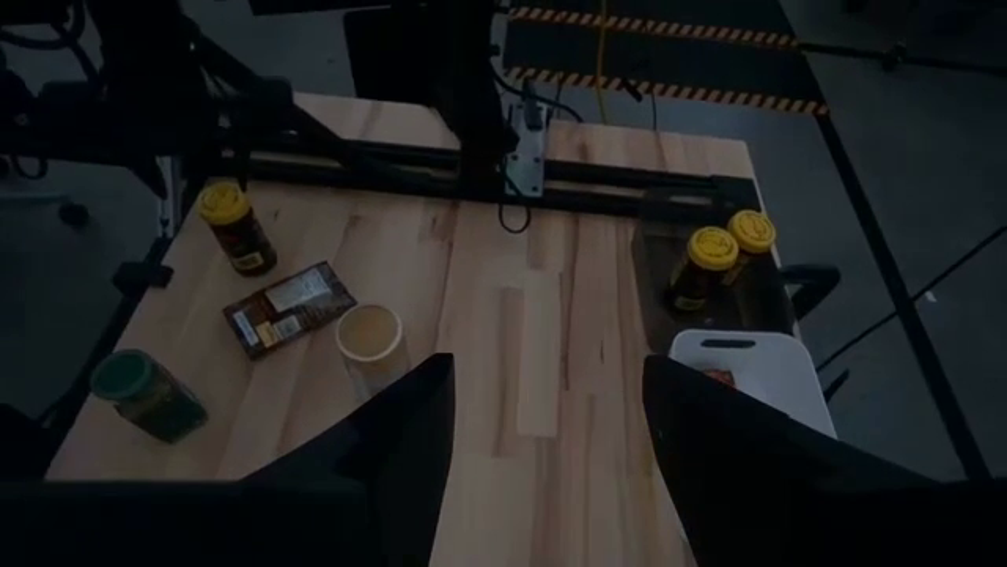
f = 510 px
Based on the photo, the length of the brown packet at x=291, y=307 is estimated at 0.12 m.
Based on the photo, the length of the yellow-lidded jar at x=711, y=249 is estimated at 0.10 m.
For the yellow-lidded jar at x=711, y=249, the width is 0.04 m.
